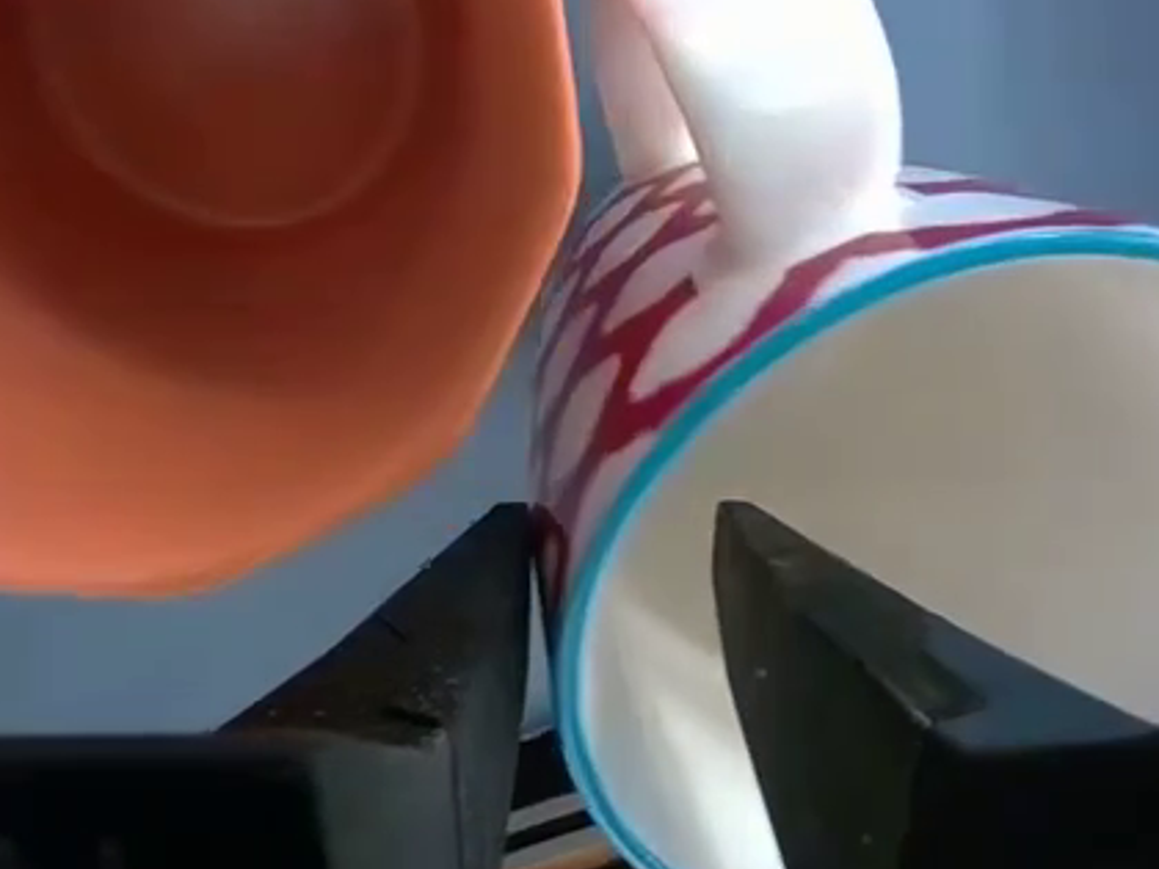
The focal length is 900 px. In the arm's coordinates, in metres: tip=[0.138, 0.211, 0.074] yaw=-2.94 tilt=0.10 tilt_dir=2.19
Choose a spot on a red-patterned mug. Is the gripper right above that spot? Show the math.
Red-patterned mug: at (978, 431)
Spot straight below the gripper: (598, 314)
Error right in the picture ~ 0.045 m
Error up in the picture ~ 0.009 m (as if seen from straight overhead; perspective puts the point's pixel below the landing spot)
Picture right, in the arm's axes = (cos(yaw), sin(yaw)) = (cos(-2.94), sin(-2.94)) = (-0.980, -0.200)
Picture up, in the arm's axes = (-sin(yaw), cos(yaw)) = (0.200, -0.980)
Move = error right * picture right + error up * picture up = 0.045 * (-0.980, -0.200) + 0.009 * (0.200, -0.980) = (-0.042, -0.018) m
Target = tip + move = (0.138, 0.211) + (-0.042, -0.018) = (0.096, 0.193) m
Distance to move = sqrt((-0.042)**2 + (-0.018)**2) = 0.046 m
Lined up (within 0.02 m)? 0.046 >= 0.02, so no
